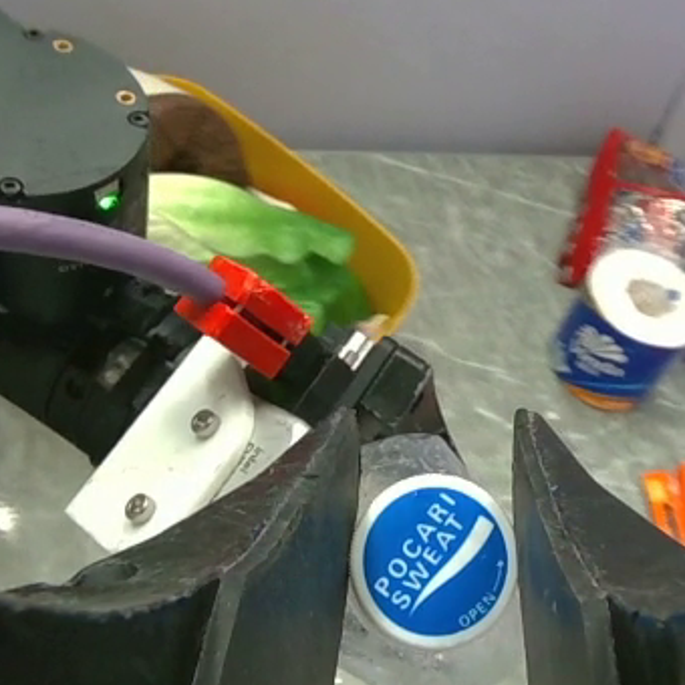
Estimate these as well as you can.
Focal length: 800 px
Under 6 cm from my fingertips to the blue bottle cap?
Yes.
